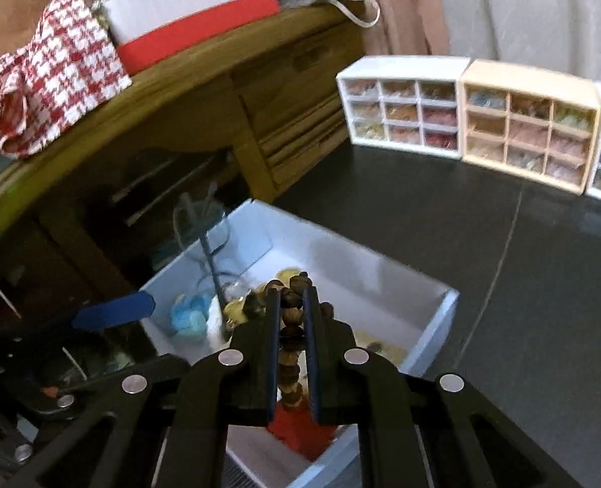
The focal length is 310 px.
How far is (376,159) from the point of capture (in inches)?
17.10

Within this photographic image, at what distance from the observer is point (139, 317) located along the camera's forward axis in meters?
0.184

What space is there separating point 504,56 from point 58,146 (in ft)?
3.156

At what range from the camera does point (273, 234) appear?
12.87 inches

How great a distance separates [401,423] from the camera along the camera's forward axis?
56 mm

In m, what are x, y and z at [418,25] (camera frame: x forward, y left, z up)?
(0.621, -0.319, 0.563)

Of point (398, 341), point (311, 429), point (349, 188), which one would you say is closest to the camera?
point (311, 429)

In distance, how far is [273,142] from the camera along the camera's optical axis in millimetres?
548

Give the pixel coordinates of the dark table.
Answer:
(567, 322)

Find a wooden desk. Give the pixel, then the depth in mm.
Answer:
(199, 95), 412 mm

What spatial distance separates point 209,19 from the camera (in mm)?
321

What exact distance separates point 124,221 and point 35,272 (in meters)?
0.169

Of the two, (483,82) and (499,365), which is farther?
(483,82)

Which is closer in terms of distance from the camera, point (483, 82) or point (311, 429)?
point (311, 429)

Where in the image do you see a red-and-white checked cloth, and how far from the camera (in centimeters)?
(53, 60), 19.2 centimeters

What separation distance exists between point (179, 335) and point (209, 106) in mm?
338

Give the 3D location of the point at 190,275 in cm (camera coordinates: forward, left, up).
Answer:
(28.8, 10.7, -3.2)

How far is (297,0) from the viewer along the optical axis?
42.6 centimetres

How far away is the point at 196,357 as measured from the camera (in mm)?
276

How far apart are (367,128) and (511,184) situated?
234 millimetres

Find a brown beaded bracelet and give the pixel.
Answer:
(292, 347)
